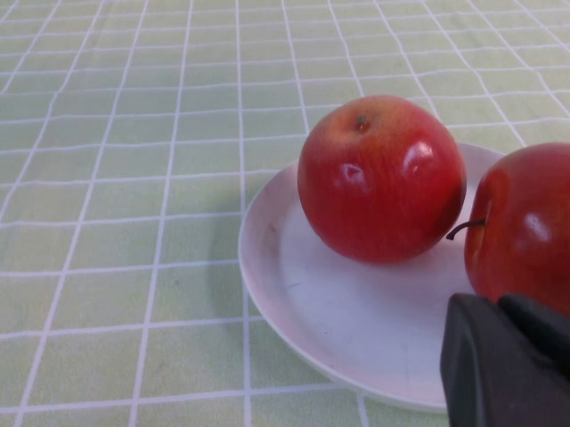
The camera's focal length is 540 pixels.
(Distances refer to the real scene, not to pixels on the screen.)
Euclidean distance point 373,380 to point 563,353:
15.1 centimetres
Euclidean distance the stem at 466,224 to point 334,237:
5.9 centimetres
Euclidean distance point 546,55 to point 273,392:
38.6 centimetres
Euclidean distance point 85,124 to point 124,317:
19.1 centimetres
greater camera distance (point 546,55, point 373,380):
point 546,55
